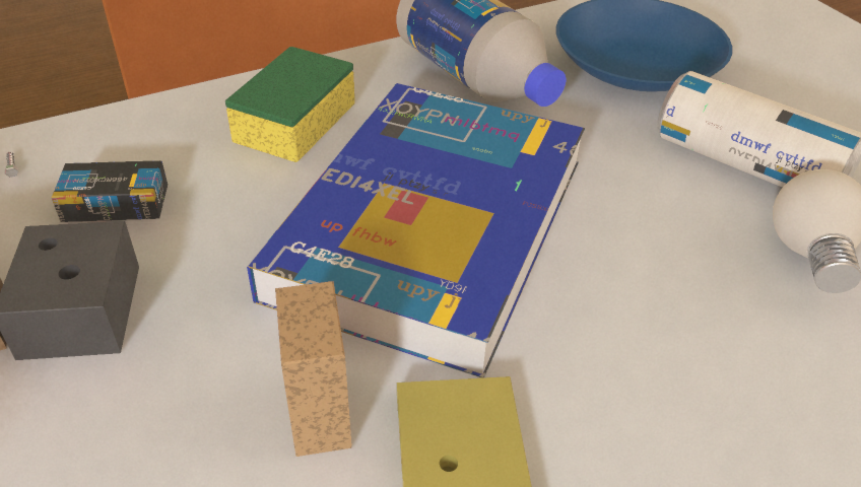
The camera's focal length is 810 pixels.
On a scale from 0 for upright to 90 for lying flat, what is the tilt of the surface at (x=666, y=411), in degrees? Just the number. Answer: 90
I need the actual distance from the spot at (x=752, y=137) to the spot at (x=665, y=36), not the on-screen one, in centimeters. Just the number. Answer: 19.9
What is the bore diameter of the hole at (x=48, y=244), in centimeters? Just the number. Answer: 1.1
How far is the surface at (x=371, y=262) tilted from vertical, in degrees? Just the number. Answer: 90
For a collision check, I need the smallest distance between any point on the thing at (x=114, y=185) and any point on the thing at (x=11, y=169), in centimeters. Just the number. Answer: 4.4
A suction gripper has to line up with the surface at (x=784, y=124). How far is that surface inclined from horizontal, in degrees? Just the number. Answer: 26
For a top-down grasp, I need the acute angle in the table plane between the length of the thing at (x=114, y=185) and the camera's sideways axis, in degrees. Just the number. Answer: 5
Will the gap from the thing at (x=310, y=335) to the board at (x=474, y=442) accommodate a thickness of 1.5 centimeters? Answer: Yes.
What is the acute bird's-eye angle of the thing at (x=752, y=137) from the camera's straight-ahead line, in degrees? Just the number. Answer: 54
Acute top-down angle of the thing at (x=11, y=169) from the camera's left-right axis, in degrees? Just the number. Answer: 67
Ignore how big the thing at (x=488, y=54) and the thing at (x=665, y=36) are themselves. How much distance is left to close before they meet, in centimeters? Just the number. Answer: 2.2
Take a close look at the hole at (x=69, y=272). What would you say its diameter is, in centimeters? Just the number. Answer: 1.1
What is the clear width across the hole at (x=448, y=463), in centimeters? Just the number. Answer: 0.9
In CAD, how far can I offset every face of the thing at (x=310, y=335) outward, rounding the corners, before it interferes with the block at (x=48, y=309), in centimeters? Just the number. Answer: 9.9
